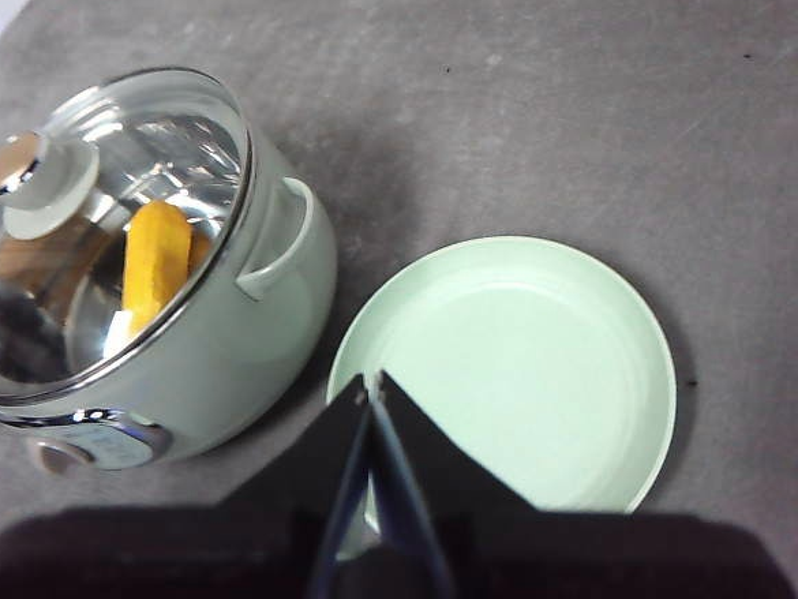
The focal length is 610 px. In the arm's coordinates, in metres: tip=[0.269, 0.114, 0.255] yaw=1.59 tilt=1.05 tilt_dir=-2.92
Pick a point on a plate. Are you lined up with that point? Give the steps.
Plate: at (527, 347)
Spot straight below the gripper: (522, 590)
Offset right in the picture ≈ 0.024 m
Offset up in the picture ≈ 0.130 m
Picture right, in the arm's axes = (cos(yaw), sin(yaw)) = (cos(1.59), sin(1.59)) = (-0.019, 1.000)
Picture up, in the arm's axes = (-sin(yaw), cos(yaw)) = (-1.000, -0.019)
Move = offset right × picture right + offset up × picture up = 0.024 × (-0.019, 1.000) + 0.130 × (-1.000, -0.019) = (-0.130, 0.022) m
Target = tip + move = (0.269, 0.114) + (-0.130, 0.022) = (0.139, 0.136) m
Distance to move = √((-0.130)² + 0.022²) = 0.132 m
Lined up (within 0.02 m)? 0.132 ≥ 0.02, so no
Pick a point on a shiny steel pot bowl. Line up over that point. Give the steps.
Shiny steel pot bowl: at (29, 292)
Spot straight below the gripper: (522, 590)
Offset right in the picture ≈ -0.300 m
Offset up in the picture ≈ 0.186 m
Picture right, in the arm's axes = (cos(yaw), sin(yaw)) = (cos(1.59), sin(1.59)) = (-0.019, 1.000)
Picture up, in the arm's axes = (-sin(yaw), cos(yaw)) = (-1.000, -0.019)
Move = offset right × picture right + offset up × picture up = -0.300 × (-0.019, 1.000) + 0.186 × (-1.000, -0.019) = (-0.180, -0.304) m
Target = tip + move = (0.269, 0.114) + (-0.180, -0.304) = (0.089, -0.190) m
Distance to move = √((-0.180)² + (-0.304)²) = 0.353 m
Already lined up (within 0.02 m)? 0.353 ≥ 0.02, so no
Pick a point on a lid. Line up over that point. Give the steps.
Lid: at (63, 274)
Spot straight below the gripper: (522, 590)
Offset right in the picture ≈ -0.294 m
Offset up in the picture ≈ 0.212 m
Picture right, in the arm's axes = (cos(yaw), sin(yaw)) = (cos(1.59), sin(1.59)) = (-0.019, 1.000)
Picture up, in the arm's axes = (-sin(yaw), cos(yaw)) = (-1.000, -0.019)
Move = offset right × picture right + offset up × picture up = -0.294 × (-0.019, 1.000) + 0.212 × (-1.000, -0.019) = (-0.206, -0.298) m
Target = tip + move = (0.269, 0.114) + (-0.206, -0.298) = (0.063, -0.184) m
Distance to move = √((-0.206)² + (-0.298)²) = 0.362 m
Already lined up (within 0.02 m)? 0.362 ≥ 0.02, so no
